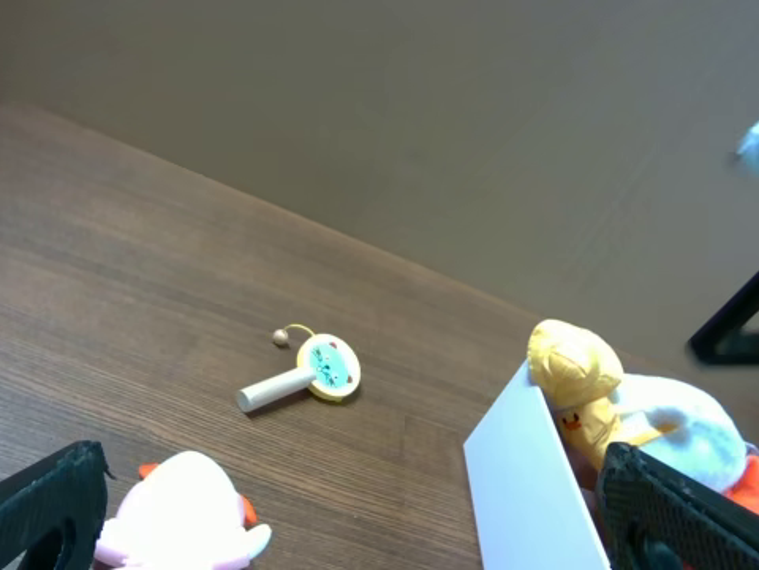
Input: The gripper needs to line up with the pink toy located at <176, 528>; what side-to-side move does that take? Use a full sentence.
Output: The lateral offset of the pink toy located at <176, 528> from the gripper fingertips is 0.07 m left.
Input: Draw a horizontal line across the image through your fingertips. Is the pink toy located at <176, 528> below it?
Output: Yes.
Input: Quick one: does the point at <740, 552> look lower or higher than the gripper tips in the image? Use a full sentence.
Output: The point at <740, 552> is lower in the image.
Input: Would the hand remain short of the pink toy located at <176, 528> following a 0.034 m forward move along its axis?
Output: Yes
